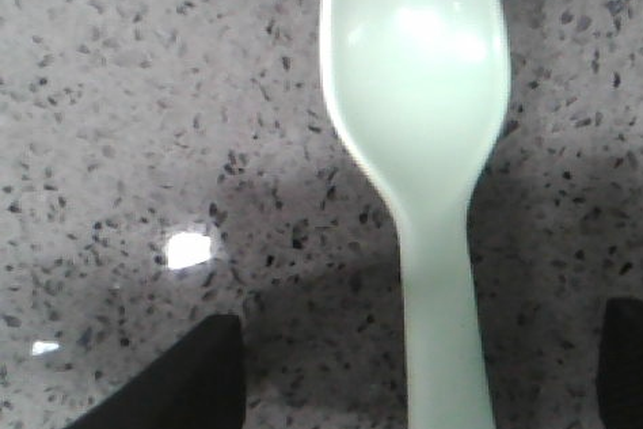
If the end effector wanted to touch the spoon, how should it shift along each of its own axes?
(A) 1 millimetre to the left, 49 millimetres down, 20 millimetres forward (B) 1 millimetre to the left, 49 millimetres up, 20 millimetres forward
(B)
